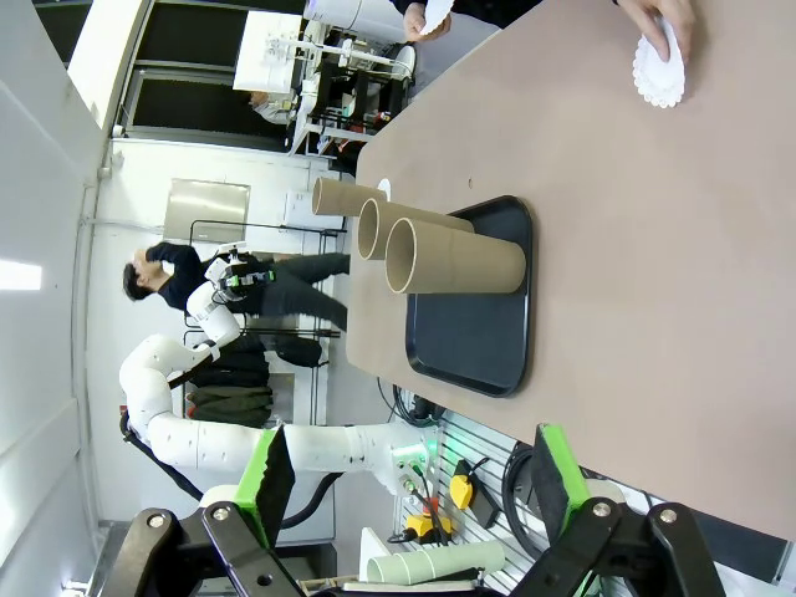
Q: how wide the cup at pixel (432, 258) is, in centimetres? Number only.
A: 7.2
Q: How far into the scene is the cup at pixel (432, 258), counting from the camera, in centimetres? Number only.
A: 47.8
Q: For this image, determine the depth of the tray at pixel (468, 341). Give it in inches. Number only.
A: 25.9
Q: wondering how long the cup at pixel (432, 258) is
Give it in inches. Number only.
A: 6.7
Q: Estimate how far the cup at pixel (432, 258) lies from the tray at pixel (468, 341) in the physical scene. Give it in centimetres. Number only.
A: 21.5
